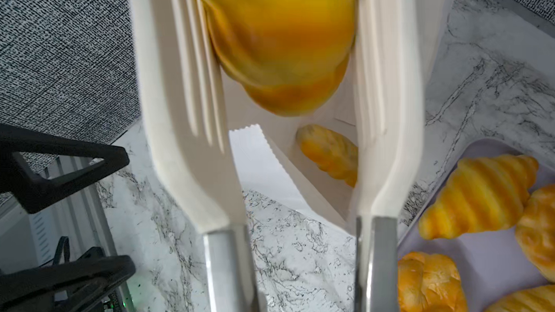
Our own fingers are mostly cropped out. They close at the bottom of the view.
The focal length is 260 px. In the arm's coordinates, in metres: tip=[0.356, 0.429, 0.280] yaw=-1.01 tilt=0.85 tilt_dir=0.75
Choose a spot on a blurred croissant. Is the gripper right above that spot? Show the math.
Blurred croissant: pixel (275, 23)
Where the gripper would land: (355, 278)
Offset right in the image ~ 0.000 m
Offset up in the image ~ 0.075 m
Image right, in the arm's axes = (cos(yaw), sin(yaw)) = (cos(-1.01), sin(-1.01)) = (0.532, -0.847)
Image up, in the arm's axes = (-sin(yaw), cos(yaw)) = (0.847, 0.532)
Move = offset right * image right + offset up * image up = 0.000 * (0.532, -0.847) + 0.075 * (0.847, 0.532) = (0.064, 0.040) m
Goal = tip + move = (0.356, 0.429) + (0.064, 0.040) = (0.420, 0.469) m
Length of the move = sqrt(0.064**2 + 0.040**2) = 0.075 m
Lined up (within 0.02 m)? 0.075 >= 0.02, so no
